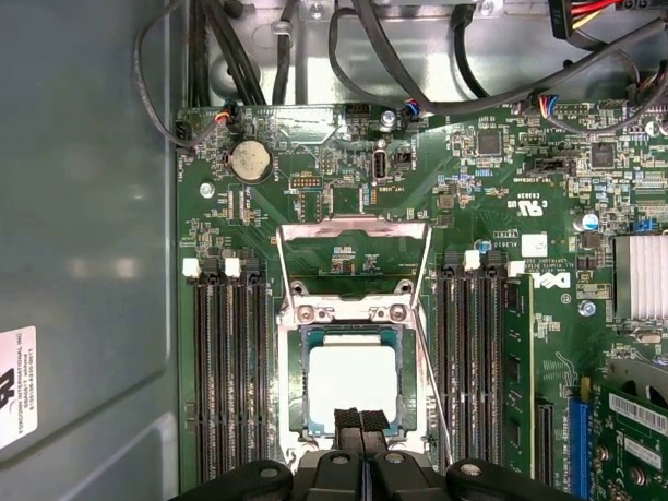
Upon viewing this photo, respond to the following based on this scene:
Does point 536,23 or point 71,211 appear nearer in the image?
point 71,211

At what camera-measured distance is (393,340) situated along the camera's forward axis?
215mm

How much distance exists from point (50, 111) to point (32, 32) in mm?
22

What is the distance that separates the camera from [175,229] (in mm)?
224

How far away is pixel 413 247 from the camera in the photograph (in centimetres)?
22.2

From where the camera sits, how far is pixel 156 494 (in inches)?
8.10

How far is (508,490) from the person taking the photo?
0.09 m

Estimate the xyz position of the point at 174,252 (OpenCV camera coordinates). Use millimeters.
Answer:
(-83, 1, 222)

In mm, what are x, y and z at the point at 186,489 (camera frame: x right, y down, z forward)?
(-77, 125, 221)

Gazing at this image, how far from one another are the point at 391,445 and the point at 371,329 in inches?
2.31

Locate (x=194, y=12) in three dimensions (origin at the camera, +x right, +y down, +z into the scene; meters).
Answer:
(-0.077, -0.132, 0.239)

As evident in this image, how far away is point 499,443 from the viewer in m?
0.22

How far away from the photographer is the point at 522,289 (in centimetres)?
19.6

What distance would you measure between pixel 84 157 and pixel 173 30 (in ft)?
0.37

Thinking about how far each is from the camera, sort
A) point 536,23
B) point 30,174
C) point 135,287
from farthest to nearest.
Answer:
point 536,23 → point 135,287 → point 30,174

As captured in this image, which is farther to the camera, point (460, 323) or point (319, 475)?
point (460, 323)

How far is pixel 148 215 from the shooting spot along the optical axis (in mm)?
200

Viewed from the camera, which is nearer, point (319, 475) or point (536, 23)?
point (319, 475)

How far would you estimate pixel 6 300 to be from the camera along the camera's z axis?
112 mm

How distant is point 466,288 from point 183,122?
16.6 cm

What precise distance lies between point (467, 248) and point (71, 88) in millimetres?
183

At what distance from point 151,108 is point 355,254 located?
0.12 m

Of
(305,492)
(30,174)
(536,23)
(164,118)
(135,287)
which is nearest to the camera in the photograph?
(305,492)
